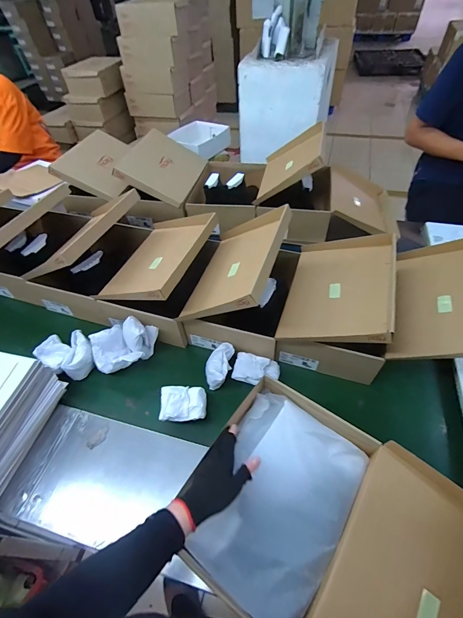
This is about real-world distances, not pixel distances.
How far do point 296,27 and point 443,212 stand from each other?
116.5 centimetres

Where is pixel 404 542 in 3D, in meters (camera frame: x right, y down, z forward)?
(0.269, 0.363, 0.482)

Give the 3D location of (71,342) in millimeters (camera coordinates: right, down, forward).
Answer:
(-432, 90, 836)

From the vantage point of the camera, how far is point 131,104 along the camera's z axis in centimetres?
206.7

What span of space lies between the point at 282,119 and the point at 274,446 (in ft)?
5.593

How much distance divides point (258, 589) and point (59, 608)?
274mm

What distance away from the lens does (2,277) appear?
1031 mm

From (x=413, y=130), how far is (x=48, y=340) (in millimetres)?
1527

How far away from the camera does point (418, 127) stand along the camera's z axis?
123.7 centimetres

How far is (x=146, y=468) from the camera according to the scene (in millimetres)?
667

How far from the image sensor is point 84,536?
2.035 feet

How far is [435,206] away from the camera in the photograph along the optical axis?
4.728 ft

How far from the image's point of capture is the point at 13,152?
1.514 meters

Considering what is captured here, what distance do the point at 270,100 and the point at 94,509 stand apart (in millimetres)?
1889

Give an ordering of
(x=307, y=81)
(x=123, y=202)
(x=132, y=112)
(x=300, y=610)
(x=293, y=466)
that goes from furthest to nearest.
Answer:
(x=132, y=112) → (x=307, y=81) → (x=123, y=202) → (x=293, y=466) → (x=300, y=610)

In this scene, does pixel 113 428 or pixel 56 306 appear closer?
pixel 113 428

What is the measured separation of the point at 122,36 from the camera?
178.4 cm

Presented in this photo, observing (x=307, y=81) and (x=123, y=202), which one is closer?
(x=123, y=202)

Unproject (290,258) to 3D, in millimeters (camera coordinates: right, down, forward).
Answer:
(180, -154, 941)

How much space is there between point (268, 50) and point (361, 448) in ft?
6.103

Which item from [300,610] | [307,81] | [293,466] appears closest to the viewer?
[300,610]

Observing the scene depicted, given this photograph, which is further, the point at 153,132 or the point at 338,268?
the point at 153,132

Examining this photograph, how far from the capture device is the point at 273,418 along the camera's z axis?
24.56 inches
